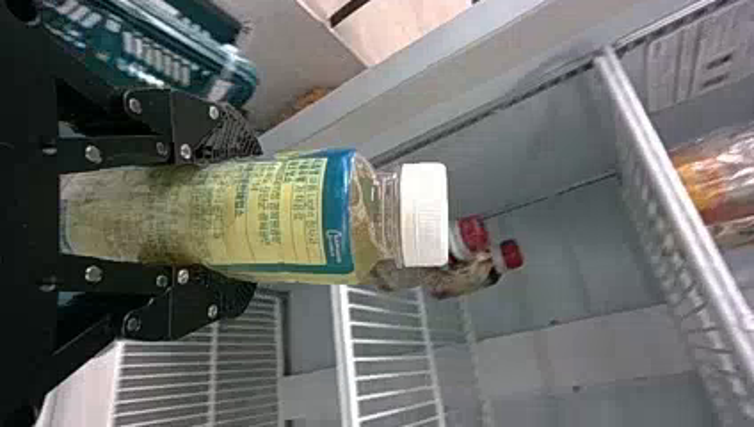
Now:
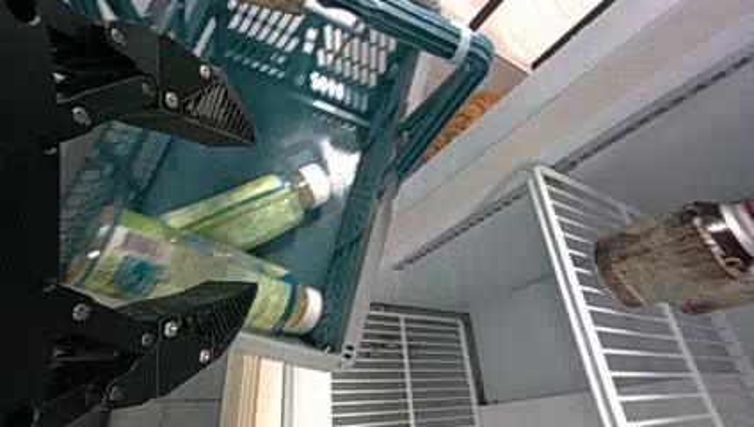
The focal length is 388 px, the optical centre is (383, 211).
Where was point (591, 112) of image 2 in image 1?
[376, 133]
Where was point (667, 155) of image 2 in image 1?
hidden
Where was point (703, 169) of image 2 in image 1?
[463, 190]
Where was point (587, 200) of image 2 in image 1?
hidden
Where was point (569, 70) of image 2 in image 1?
[359, 96]
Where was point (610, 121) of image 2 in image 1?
[392, 142]
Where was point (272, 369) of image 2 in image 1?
hidden
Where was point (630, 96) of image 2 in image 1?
[404, 126]
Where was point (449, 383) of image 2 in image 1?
[257, 357]
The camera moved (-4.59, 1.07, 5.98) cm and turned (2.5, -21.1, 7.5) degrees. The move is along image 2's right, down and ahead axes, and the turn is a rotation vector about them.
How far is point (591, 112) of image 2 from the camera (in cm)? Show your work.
Same point in image 1: (376, 133)
Lens distortion: small
With the camera's turn undone = (376, 133) rotated by (-2.5, 21.1, -7.5) degrees = (514, 138)
Shift in x = 514 - 591 = -77 px
Pixels from centre = 514 - 383 = 131 px
Depth = (focal length · move right - pixels from centre · move ahead) / shift = (388 · (-4.59) - 131 · 5.98) / (-77) = (-1780.92 - 783.38) / (-77) = -2564.3 / (-77) = 33.3 cm
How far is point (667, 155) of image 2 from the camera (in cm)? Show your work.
Same point in image 1: hidden, so can't triangulate
Depth ≈ 38.8 cm
